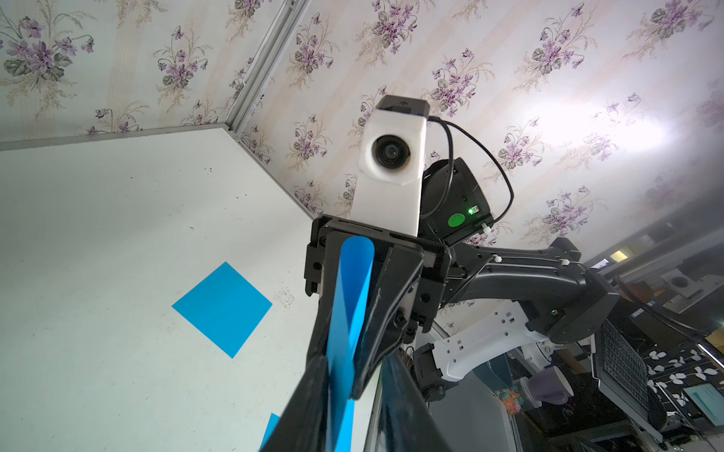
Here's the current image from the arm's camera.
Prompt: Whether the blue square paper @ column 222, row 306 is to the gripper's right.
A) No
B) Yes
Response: A

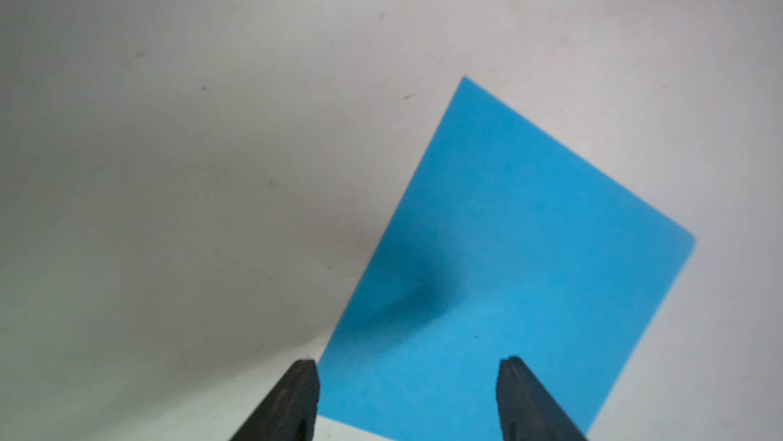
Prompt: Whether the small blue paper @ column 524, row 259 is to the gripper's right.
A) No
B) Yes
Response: B

